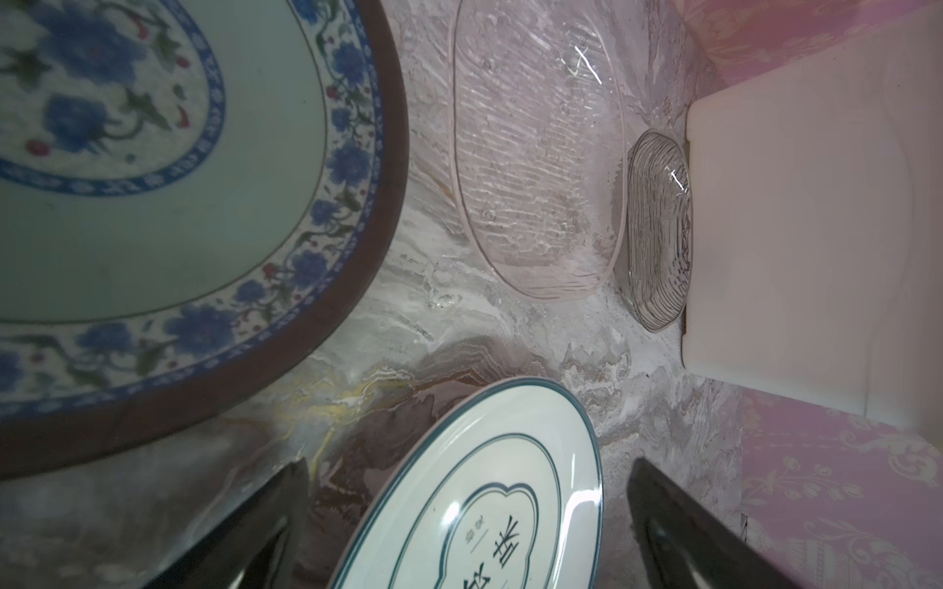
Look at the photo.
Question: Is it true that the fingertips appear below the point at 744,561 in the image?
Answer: No.

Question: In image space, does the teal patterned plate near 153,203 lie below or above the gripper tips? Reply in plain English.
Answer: The teal patterned plate near 153,203 appears above the gripper tips in the photo.

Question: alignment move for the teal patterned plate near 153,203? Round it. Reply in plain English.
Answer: It needs 8 centimeters left and 7 centimeters up.

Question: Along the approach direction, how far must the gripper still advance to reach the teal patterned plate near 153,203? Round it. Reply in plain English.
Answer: Still 2 centimeters.

